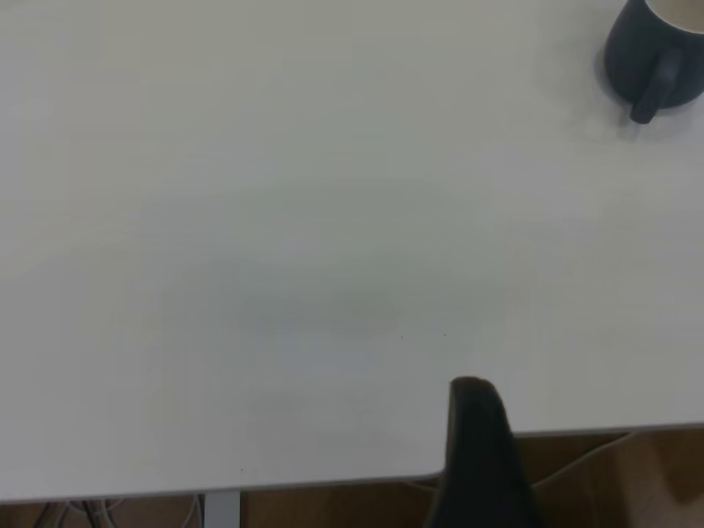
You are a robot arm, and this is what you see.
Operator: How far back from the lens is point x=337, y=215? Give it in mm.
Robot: 532 mm
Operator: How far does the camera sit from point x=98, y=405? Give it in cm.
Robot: 47.0 cm
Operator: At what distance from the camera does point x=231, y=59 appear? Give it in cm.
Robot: 59.7 cm
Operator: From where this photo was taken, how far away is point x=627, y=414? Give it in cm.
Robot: 46.7 cm
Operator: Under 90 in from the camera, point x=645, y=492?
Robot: Yes
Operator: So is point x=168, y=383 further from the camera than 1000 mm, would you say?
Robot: No
